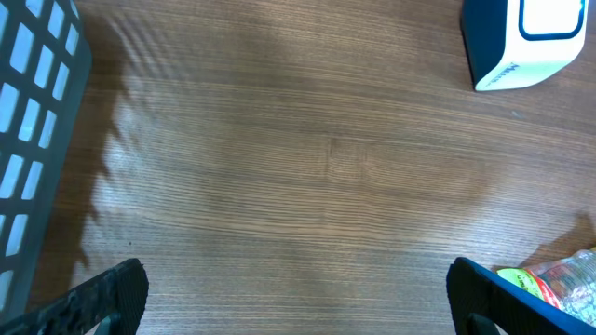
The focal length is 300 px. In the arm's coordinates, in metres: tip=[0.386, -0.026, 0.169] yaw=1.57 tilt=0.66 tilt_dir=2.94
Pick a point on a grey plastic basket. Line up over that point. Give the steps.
Grey plastic basket: pixel (44, 46)
Where the gripper would land: (267, 242)
Gap right in the image ≈ -0.150 m
Gap up in the image ≈ 0.127 m
Image right, in the arm's axes = (cos(yaw), sin(yaw)) = (cos(1.57), sin(1.57)) = (0.001, 1.000)
Image up, in the arm's axes = (-sin(yaw), cos(yaw)) = (-1.000, 0.001)
Move = gap right × image right + gap up × image up = -0.150 × (0.001, 1.000) + 0.127 × (-1.000, 0.001) = (-0.127, -0.150) m
New position = tip + move = (0.386, -0.026) + (-0.127, -0.150) = (0.259, -0.176) m
Length of the move = √((-0.127)² + (-0.150)²) = 0.197 m
Lined up before the move (within 0.02 m)? 0.197 ≥ 0.02, so no
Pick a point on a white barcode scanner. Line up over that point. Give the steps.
White barcode scanner: pixel (524, 33)
Where the gripper would land: (267, 242)
Gap right in the image ≈ 0.227 m
Gap up in the image ≈ 0.188 m
Image right, in the arm's axes = (cos(yaw), sin(yaw)) = (cos(1.57), sin(1.57)) = (0.001, 1.000)
Image up, in the arm's axes = (-sin(yaw), cos(yaw)) = (-1.000, 0.001)
Move = gap right × image right + gap up × image up = 0.227 × (0.001, 1.000) + 0.188 × (-1.000, 0.001) = (-0.188, 0.227) m
New position = tip + move = (0.386, -0.026) + (-0.188, 0.227) = (0.198, 0.201) m
Length of the move = √((-0.188)² + 0.227²) = 0.295 m
Lined up before the move (within 0.02 m)? 0.295 ≥ 0.02, so no
